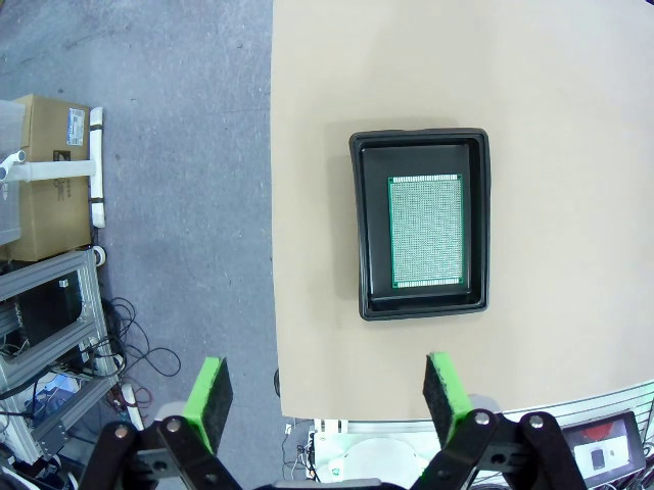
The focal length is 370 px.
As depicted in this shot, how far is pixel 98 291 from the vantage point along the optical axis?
1.280 m

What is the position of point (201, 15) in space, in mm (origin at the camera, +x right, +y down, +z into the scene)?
(-468, -872, 1123)

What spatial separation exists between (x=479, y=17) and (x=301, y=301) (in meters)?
0.383

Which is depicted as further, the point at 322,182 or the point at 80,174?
the point at 80,174

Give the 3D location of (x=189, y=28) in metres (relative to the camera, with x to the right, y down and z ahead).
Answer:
(-0.516, -0.830, 1.136)

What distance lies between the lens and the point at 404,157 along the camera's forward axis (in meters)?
0.367

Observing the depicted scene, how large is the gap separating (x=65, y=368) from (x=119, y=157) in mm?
943

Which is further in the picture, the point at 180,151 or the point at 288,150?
the point at 180,151

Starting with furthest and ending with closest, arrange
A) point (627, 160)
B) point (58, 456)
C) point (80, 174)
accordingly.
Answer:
1. point (58, 456)
2. point (80, 174)
3. point (627, 160)

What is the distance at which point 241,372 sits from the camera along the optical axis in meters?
1.438

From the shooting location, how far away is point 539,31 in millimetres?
325

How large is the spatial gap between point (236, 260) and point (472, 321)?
105.5cm

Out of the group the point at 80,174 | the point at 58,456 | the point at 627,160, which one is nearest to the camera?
the point at 627,160

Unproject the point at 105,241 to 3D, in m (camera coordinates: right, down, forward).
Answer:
(-0.931, -0.034, 1.354)

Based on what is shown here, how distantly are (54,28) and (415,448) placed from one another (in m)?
2.083

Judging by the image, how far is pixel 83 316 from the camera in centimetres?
122.5

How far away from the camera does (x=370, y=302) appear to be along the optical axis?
38.0 centimetres

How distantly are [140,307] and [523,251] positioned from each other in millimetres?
1466

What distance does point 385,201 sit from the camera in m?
0.378

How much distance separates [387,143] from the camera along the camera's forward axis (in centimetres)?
34.8

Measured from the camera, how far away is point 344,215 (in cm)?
38.6

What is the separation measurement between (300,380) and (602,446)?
0.663 m

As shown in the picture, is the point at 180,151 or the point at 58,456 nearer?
the point at 180,151
